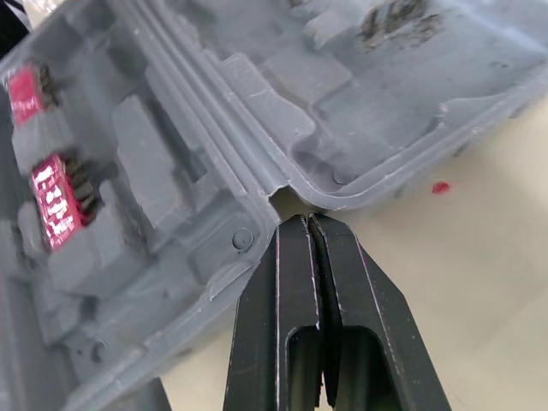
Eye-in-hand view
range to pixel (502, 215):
108 mm
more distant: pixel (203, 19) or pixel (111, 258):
Pixel (203, 19)
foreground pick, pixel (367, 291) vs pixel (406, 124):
Pixel (367, 291)
